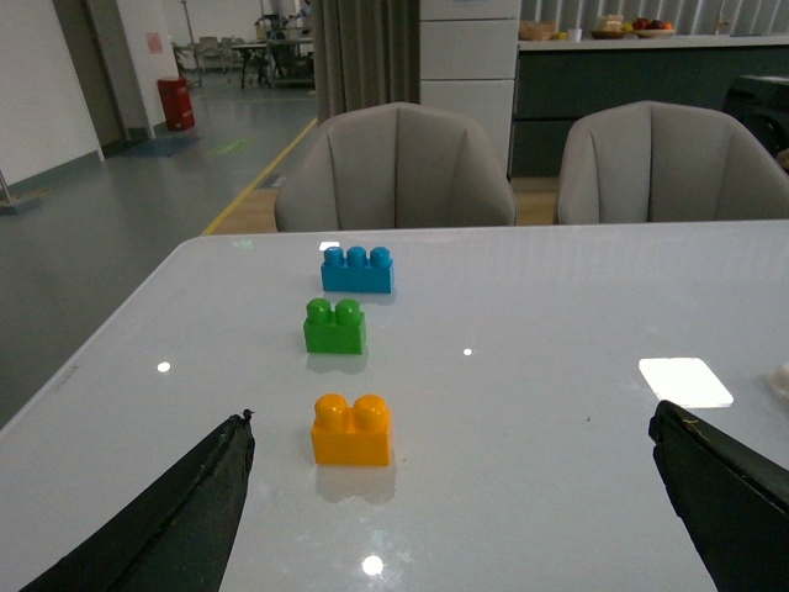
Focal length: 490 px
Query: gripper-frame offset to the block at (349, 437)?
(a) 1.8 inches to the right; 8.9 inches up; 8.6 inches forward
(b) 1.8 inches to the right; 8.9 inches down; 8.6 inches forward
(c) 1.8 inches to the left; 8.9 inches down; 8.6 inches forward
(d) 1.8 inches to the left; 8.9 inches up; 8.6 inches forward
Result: c
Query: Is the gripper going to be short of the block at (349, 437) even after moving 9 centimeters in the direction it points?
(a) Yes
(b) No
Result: a
